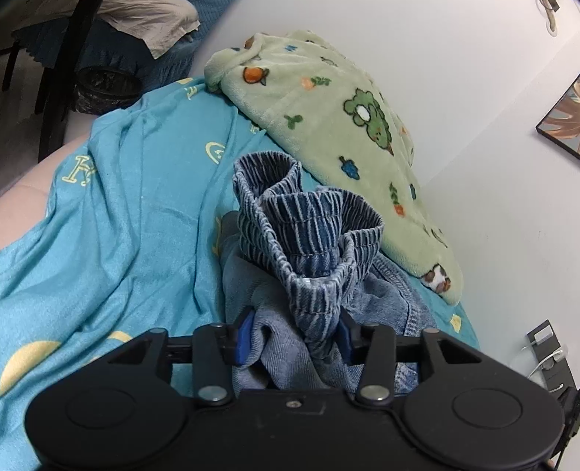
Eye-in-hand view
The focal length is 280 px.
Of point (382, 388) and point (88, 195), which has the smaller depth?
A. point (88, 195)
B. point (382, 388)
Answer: B. point (382, 388)
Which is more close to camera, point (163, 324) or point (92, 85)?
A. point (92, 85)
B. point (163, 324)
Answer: B. point (163, 324)
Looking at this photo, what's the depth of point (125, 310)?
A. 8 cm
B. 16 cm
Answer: B. 16 cm
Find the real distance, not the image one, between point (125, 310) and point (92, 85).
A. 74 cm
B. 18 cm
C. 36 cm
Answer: A. 74 cm
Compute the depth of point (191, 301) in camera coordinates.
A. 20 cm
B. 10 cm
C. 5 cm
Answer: A. 20 cm
